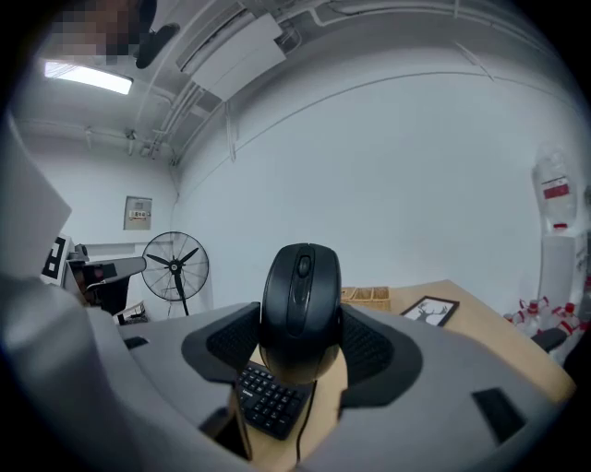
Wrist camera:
Prompt: How far is the point at x=353, y=279 from me, looking through this camera? Roughly is fine. Say it as you would aloud.
Response: twenty-nine inches

Prompt: How far away does the point at x=363, y=173 sit from the point where this was shot? Roughly is fine. Say it as you would aloud.
Response: twenty-seven inches

Prompt: Verify: the point at x=282, y=171 has smaller depth from the camera than the point at x=408, y=203. True or false?
Response: false

Prompt: What distance separates the point at x=201, y=212 from the camera? Roughly is fine. Say it as you would aloud.
Response: fifty-nine inches

Prompt: Estimate how far the point at x=319, y=233 lies from the point at x=353, y=279 in the physical scene. Roughly is fine. Say it as you would aloud.
Response: thirteen inches

Prompt: Checking: how far is the point at x=319, y=233 from my camera right now? Roughly is fine. Say it as you would aloud.
Response: thirty-two inches

